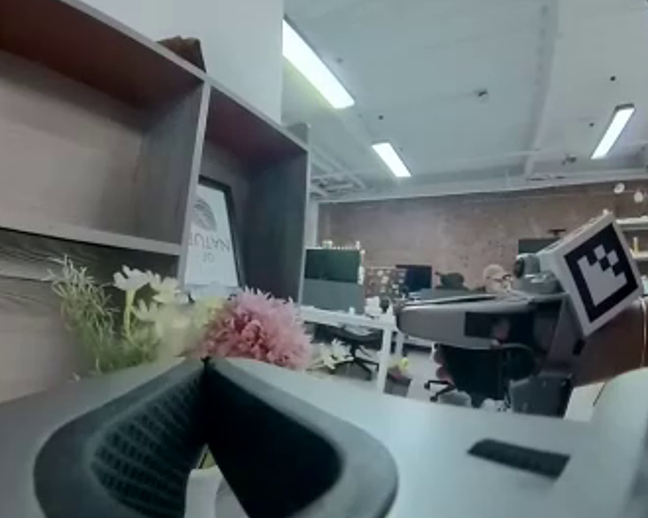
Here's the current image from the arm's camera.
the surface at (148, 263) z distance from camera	316 mm.
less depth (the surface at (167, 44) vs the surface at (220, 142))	The surface at (167, 44).
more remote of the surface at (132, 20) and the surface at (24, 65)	The surface at (132, 20).
